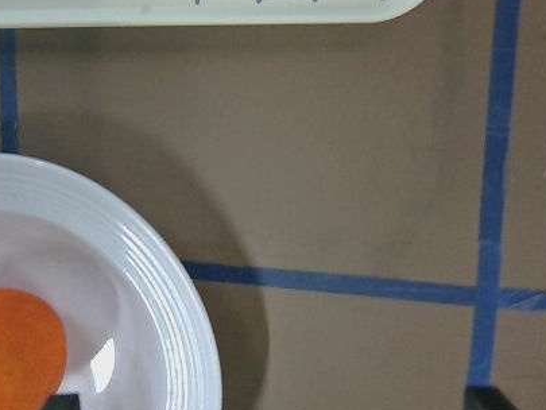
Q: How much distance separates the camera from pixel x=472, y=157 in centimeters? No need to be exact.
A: 29 cm.
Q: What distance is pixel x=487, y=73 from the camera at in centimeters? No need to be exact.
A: Depth: 28 cm.
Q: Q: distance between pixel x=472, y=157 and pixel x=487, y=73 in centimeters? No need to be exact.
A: I get 4 cm.
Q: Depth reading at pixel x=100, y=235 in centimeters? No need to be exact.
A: 30 cm from the camera.
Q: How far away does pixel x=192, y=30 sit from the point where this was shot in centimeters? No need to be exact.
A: The camera is 30 cm from pixel x=192, y=30.
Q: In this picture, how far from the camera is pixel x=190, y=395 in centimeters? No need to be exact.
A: Maybe 31 cm.
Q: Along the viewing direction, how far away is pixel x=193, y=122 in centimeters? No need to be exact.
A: That's 31 cm.
